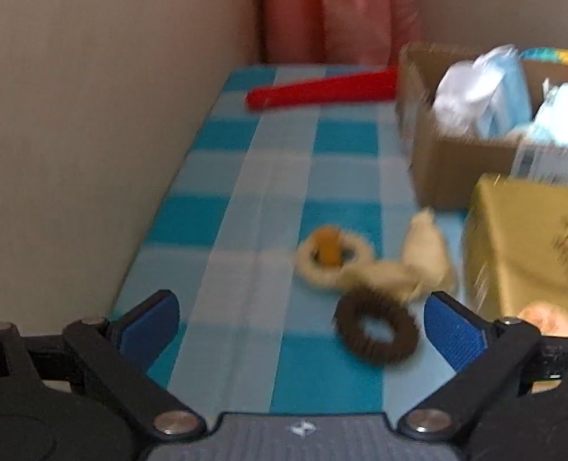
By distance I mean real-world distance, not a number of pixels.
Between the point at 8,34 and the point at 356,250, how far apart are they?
0.22 metres

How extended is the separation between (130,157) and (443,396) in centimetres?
25.5

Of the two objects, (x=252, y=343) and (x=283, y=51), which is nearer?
(x=252, y=343)

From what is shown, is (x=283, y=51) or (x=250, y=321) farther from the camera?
(x=283, y=51)

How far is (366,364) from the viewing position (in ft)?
0.71

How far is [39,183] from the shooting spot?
0.18 metres

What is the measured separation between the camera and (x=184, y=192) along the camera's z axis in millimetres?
331

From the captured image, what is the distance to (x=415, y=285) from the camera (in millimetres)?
235

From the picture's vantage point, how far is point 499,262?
7.09 inches

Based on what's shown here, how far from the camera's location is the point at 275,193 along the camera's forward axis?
1.054 ft

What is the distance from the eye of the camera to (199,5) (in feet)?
1.18

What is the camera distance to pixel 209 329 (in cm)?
23.9

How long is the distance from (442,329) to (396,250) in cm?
14.9

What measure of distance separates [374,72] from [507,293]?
32.3 cm

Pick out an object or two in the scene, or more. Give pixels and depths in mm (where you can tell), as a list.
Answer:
- brown hair tie (376, 329)
- red fan (325, 91): 410 mm
- fluffy cream ring (317, 274)
- cardboard box (480, 166): 253 mm
- gold tissue pack (560, 263): 171 mm

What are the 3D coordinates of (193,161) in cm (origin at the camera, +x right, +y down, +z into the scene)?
(-7.8, -5.8, 36.0)

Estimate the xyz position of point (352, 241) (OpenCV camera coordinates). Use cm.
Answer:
(4.2, 0.7, 26.1)

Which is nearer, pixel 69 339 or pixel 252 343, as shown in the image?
pixel 69 339
